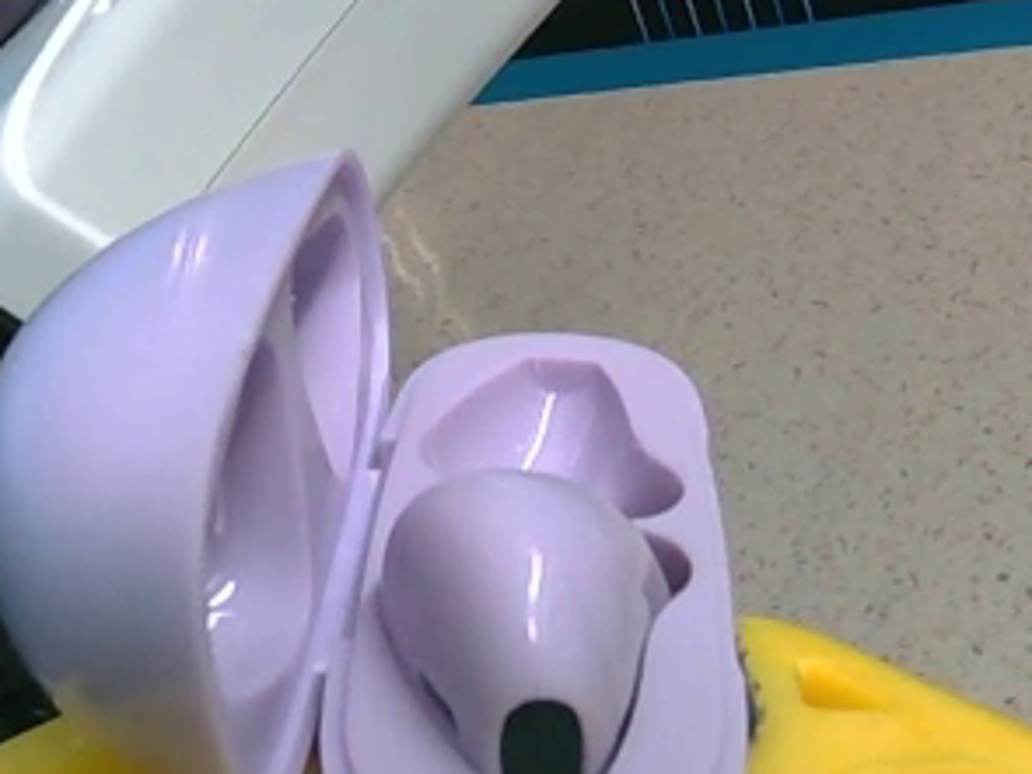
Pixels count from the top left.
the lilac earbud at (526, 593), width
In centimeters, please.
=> About 1.3 centimeters, judging by the image.
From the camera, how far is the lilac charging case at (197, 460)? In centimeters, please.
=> Its depth is about 5.9 centimeters.
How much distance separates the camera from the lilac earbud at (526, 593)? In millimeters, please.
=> The depth is 59 millimeters.
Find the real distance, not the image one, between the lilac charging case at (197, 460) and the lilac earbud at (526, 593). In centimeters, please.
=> They're about 1.5 centimeters apart.
